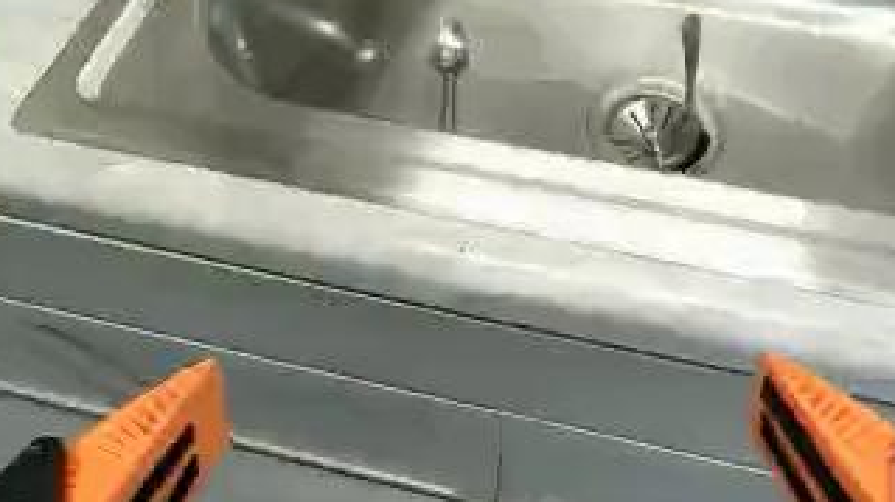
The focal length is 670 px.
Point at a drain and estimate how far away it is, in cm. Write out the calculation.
Position in the image: (655, 133)
Opposite edges: (599, 129), (708, 129)
Span in the image = 708 - 599 = 109 px
Real span: about 8.8 cm
Distance from the camera = focal length * real span / span in the image = 670 * 8.8 / 109 = 54.1 cm
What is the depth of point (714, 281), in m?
0.29
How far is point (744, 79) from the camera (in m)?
0.56
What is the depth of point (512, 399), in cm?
38.3
